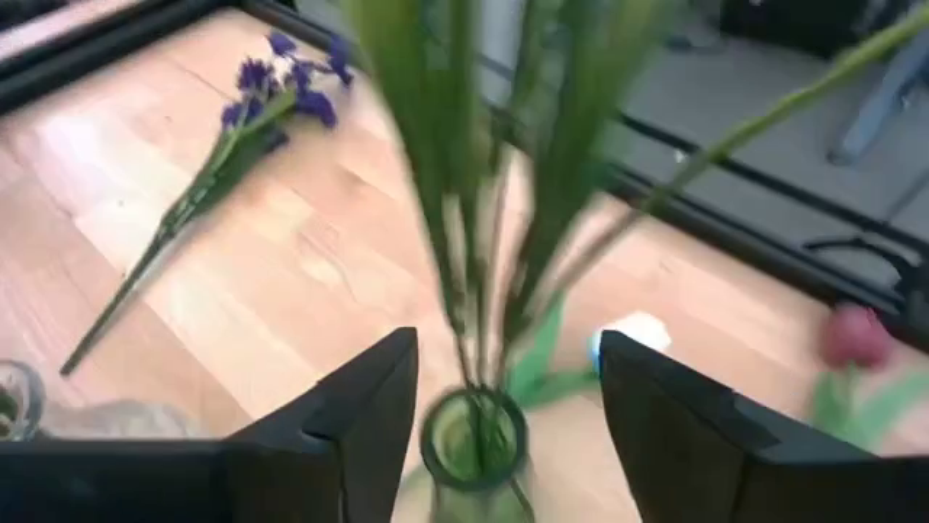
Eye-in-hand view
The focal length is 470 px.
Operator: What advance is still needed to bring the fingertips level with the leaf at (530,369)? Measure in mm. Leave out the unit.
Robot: 148
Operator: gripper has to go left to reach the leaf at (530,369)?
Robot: no
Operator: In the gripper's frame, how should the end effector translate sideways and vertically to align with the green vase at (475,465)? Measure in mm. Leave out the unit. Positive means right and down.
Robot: [-8, 64]
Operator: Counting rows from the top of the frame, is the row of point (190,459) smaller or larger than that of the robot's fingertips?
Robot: larger
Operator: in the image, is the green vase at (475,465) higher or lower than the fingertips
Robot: lower
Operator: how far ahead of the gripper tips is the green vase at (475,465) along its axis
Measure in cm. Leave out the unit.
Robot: 2.9
